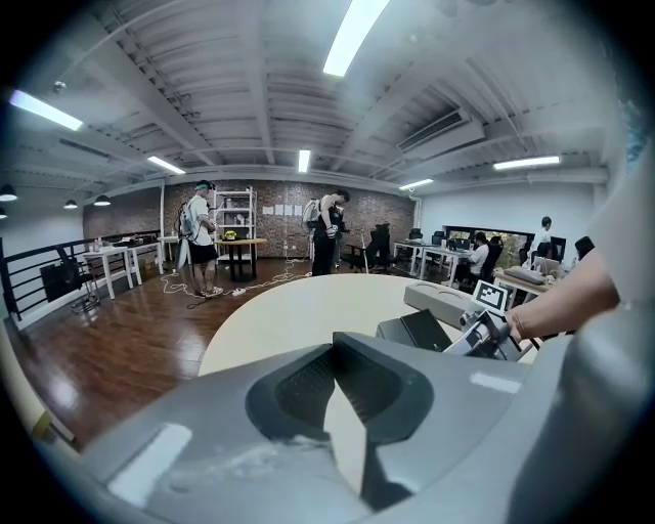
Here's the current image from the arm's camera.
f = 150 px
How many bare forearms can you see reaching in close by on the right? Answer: Just one
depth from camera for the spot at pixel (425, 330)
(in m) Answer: 0.24
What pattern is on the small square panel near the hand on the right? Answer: It has a black and white blocky pattern, like a printed marker.
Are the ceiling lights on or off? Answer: They're on
